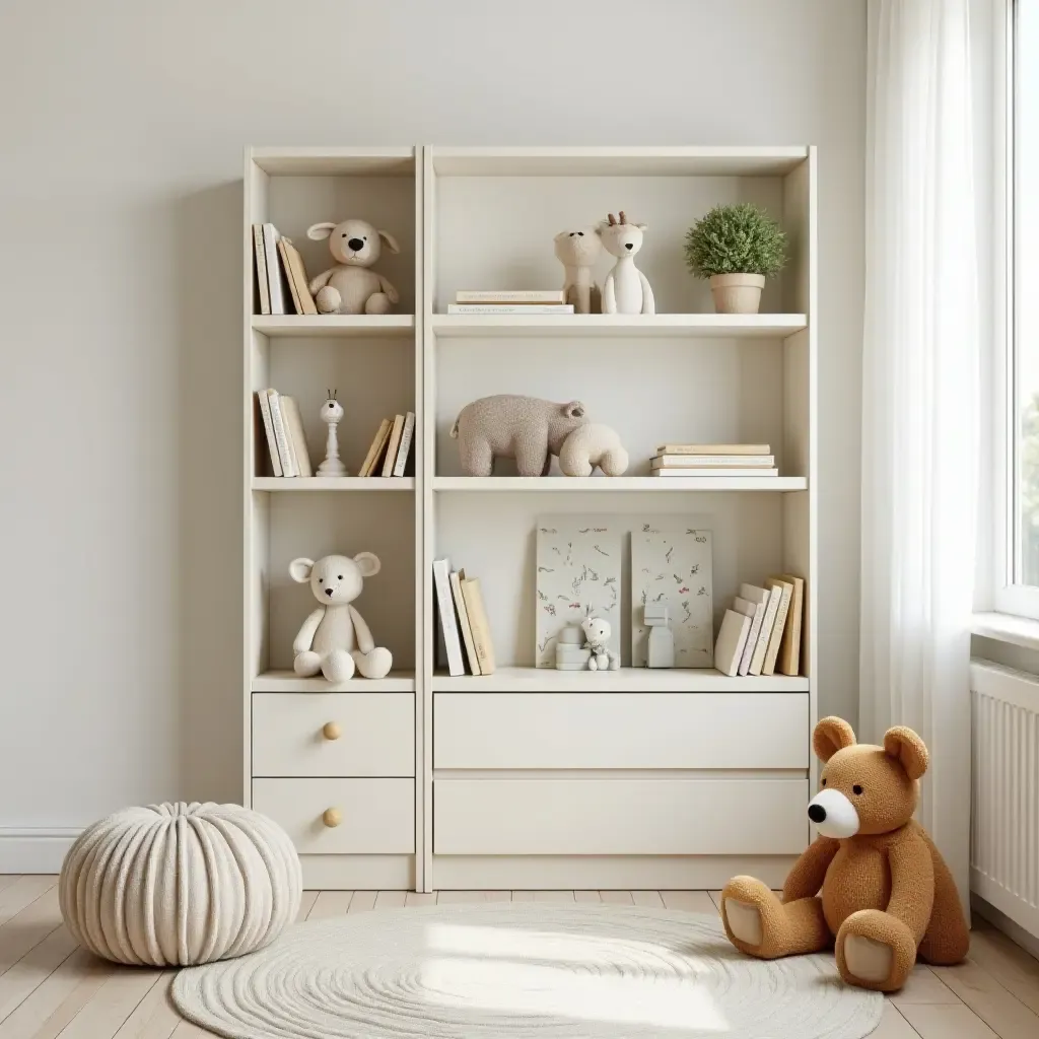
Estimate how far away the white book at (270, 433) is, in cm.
300.2
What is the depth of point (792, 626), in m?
2.99
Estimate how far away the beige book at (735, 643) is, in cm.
305.8
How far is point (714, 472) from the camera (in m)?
3.00
